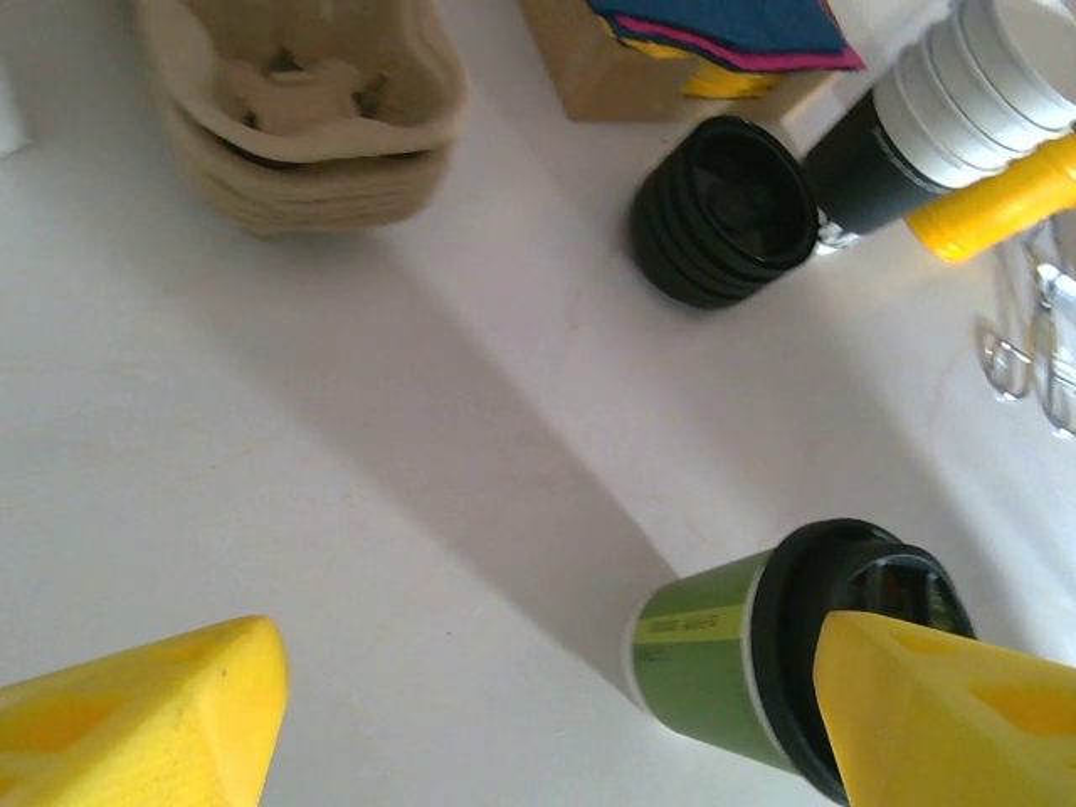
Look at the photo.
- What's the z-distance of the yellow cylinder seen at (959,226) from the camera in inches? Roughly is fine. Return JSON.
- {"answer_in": 19}
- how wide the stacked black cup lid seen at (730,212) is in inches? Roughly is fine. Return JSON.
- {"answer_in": 4}
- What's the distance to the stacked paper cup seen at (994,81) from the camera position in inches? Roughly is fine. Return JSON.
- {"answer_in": 12}
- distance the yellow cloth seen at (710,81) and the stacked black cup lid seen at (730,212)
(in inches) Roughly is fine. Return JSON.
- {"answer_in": 4}
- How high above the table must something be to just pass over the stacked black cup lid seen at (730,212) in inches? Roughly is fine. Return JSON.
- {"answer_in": 3}
